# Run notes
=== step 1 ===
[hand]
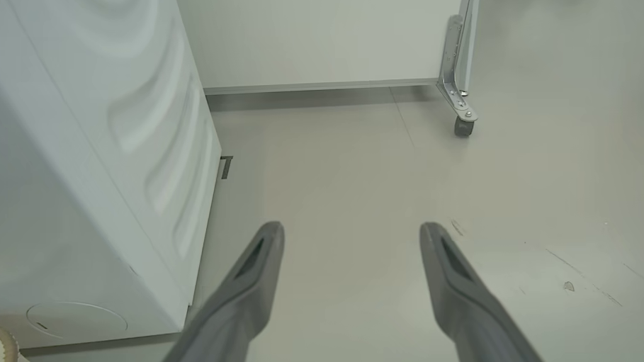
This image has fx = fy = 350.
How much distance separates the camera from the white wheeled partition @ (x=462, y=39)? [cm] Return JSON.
{"estimate_cm": 91.8}

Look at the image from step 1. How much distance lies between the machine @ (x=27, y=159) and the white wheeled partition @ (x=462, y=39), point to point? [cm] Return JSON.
{"estimate_cm": 93.7}

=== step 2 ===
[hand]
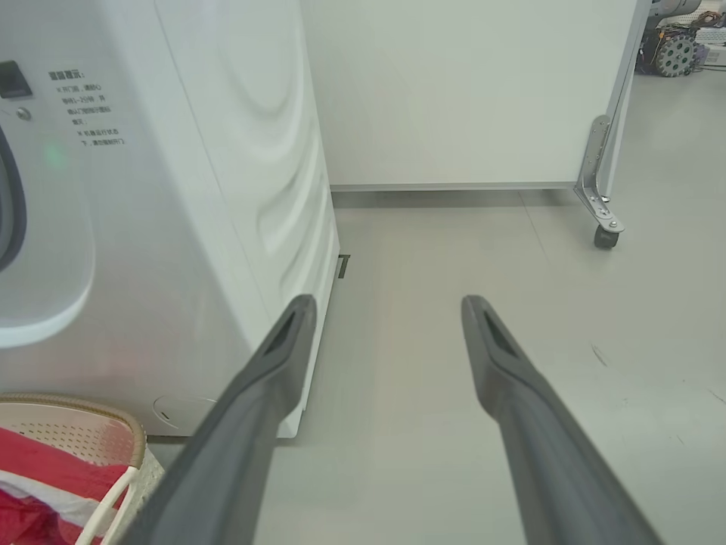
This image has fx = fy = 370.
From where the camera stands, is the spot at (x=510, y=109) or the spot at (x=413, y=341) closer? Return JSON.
{"estimate": "spot at (x=413, y=341)"}

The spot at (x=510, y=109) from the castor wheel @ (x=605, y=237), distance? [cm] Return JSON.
{"estimate_cm": 35.2}

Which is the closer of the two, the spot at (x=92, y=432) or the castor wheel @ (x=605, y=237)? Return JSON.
{"estimate": "spot at (x=92, y=432)"}

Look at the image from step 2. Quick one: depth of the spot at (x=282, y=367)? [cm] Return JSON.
{"estimate_cm": 8.2}

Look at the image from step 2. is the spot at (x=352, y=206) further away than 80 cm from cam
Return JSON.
{"estimate": true}

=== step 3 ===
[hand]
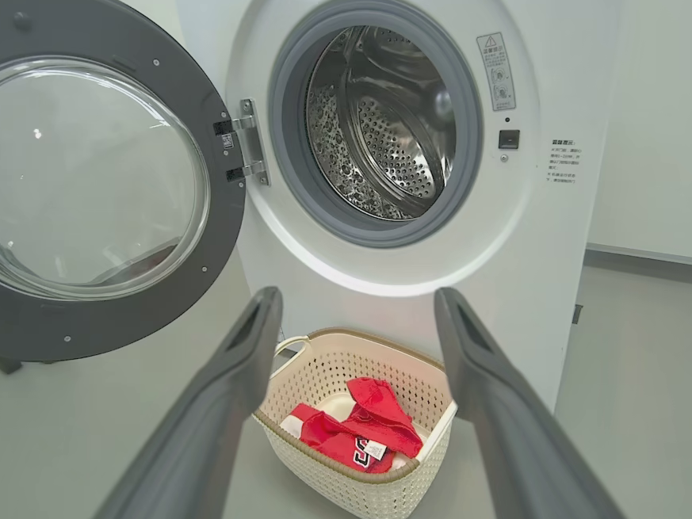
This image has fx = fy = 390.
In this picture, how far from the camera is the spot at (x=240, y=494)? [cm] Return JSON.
{"estimate_cm": 58.1}

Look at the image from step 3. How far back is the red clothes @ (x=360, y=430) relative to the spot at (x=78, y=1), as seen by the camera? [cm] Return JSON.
{"estimate_cm": 12.8}

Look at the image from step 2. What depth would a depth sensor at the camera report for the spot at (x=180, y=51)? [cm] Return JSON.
{"estimate_cm": 27.6}

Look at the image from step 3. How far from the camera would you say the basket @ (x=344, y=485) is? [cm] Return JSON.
{"estimate_cm": 48.2}

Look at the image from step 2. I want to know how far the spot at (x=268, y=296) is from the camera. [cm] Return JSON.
{"estimate_cm": 43.1}

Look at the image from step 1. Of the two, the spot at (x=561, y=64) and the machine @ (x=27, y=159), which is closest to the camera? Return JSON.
{"estimate": "machine @ (x=27, y=159)"}

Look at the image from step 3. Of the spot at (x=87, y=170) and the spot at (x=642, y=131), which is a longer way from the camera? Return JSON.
{"estimate": "spot at (x=642, y=131)"}

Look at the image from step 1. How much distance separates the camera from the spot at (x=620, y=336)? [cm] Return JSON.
{"estimate_cm": 47.5}

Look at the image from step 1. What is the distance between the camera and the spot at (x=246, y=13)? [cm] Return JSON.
{"estimate_cm": 83.5}

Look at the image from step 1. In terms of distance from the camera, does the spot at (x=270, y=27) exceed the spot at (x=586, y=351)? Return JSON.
{"estimate": true}

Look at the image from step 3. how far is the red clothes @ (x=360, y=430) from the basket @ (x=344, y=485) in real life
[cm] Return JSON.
{"estimate_cm": 10.3}

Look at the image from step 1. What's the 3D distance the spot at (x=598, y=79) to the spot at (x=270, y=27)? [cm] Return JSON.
{"estimate_cm": 108.4}

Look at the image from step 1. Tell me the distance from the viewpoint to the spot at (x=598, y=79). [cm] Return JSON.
{"estimate_cm": 114.7}

